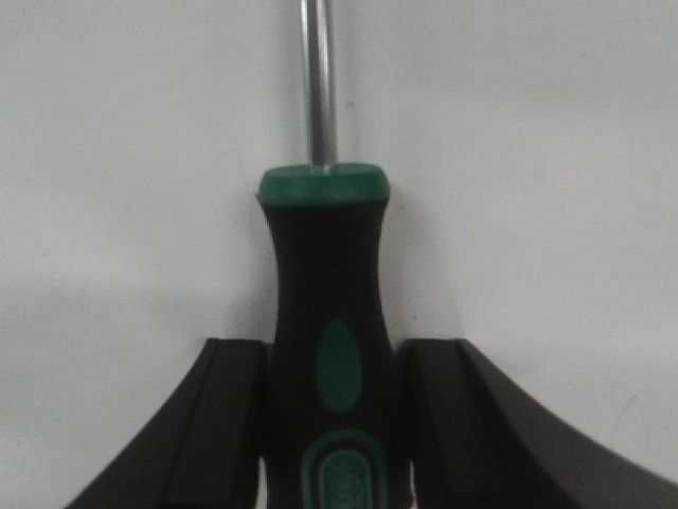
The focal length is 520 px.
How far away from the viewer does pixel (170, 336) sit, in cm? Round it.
~12 centimetres
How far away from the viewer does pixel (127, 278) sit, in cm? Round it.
~12 centimetres
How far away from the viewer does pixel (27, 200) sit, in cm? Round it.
~11 centimetres
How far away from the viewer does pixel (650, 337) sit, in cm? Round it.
~12 centimetres
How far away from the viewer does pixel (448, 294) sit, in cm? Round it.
~12 centimetres
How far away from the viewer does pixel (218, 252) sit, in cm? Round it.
~11 centimetres
